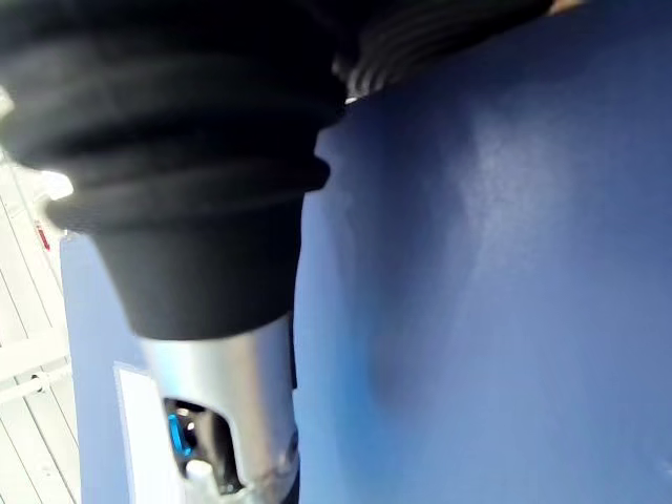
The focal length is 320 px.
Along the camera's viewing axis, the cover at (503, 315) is 0.101 m out.
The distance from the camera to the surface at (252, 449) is 0.089 m.
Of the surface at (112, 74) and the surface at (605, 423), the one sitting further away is the surface at (605, 423).
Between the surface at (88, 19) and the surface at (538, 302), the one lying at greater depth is the surface at (538, 302).
